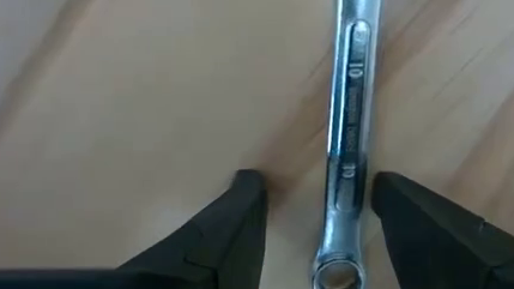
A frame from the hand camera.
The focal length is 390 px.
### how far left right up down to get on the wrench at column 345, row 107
Right by 0.003 m, then up by 0.027 m

